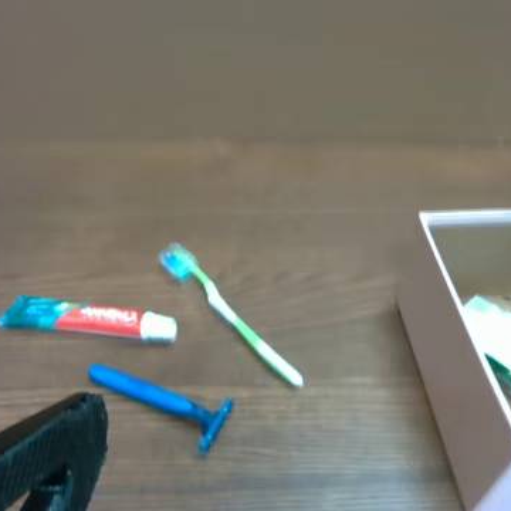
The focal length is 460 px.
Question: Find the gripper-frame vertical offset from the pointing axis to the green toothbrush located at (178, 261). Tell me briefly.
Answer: Shift 12.1 cm down.

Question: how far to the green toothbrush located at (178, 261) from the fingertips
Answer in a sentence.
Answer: From the end effector fingertips to the green toothbrush located at (178, 261) it is 36.1 cm.

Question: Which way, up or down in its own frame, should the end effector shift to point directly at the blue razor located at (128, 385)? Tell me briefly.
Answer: It's down in the gripper's frame.

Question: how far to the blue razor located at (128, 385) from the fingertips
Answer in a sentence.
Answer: From the end effector fingertips to the blue razor located at (128, 385) it is 28.2 cm.

